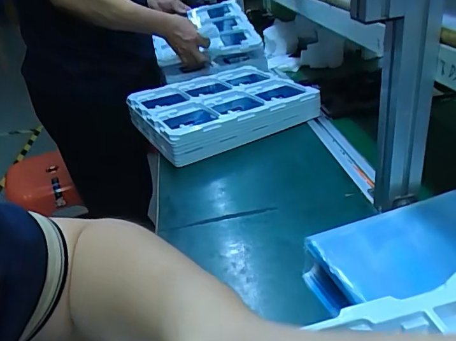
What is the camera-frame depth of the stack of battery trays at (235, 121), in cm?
89.1
